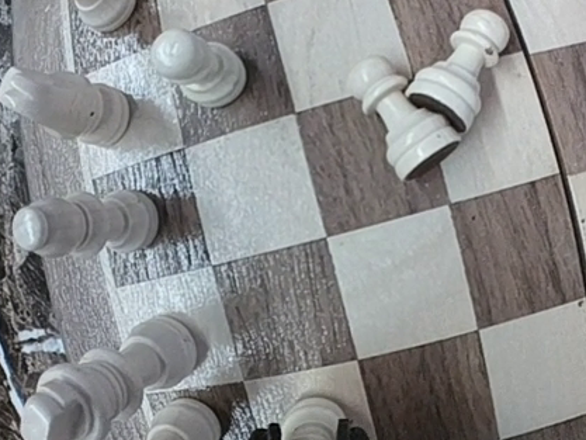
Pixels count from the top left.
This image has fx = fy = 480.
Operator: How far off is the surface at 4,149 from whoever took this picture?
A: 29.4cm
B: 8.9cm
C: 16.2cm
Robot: C
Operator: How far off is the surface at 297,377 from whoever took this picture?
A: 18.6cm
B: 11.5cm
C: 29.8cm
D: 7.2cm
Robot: B
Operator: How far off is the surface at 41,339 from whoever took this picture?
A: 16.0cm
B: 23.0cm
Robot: A
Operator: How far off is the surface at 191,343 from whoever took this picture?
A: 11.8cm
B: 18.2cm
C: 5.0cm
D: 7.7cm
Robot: A
